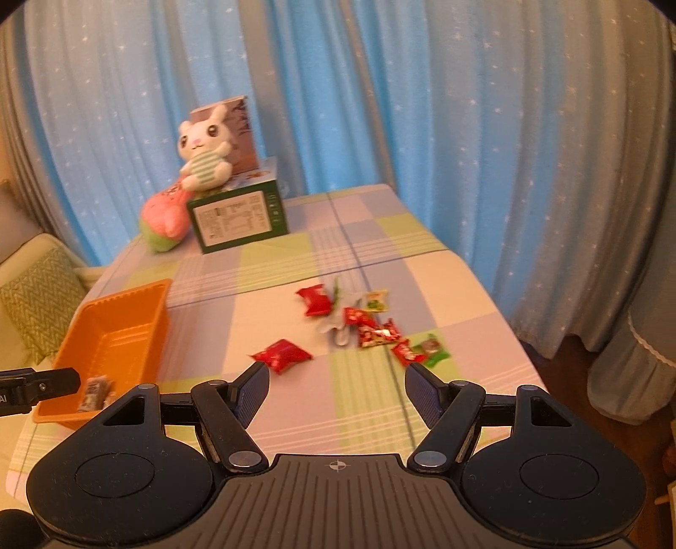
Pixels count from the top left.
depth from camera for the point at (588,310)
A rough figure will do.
I'd say 1.07 meters.
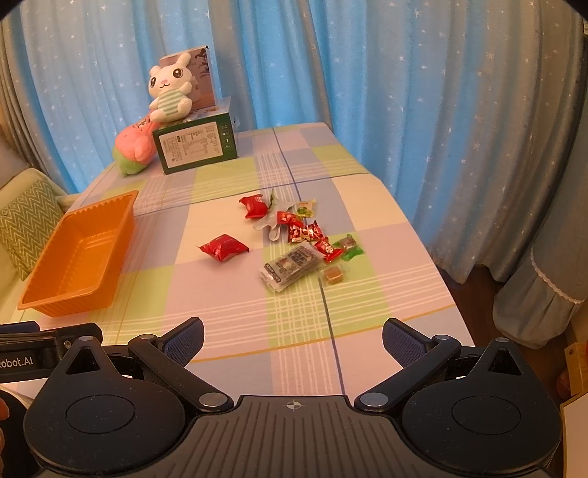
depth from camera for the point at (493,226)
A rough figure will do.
I'd say 0.95 meters.
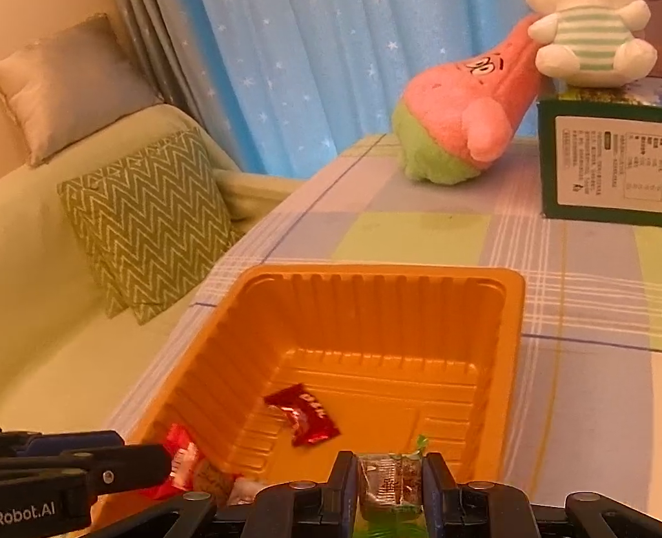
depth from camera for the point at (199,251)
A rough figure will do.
I'd say 1.22 meters.
